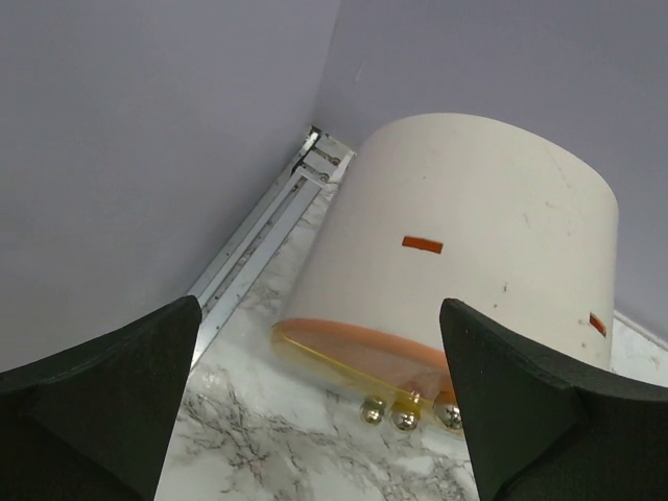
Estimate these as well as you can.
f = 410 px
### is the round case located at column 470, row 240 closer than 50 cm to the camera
yep

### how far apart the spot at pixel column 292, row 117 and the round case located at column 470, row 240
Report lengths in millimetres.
295 mm

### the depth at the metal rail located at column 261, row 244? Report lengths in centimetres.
47.5 cm

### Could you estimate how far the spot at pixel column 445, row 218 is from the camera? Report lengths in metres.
0.234 m

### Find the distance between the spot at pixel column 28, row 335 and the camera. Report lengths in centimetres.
23.1 cm

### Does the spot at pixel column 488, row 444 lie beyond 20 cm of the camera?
nope

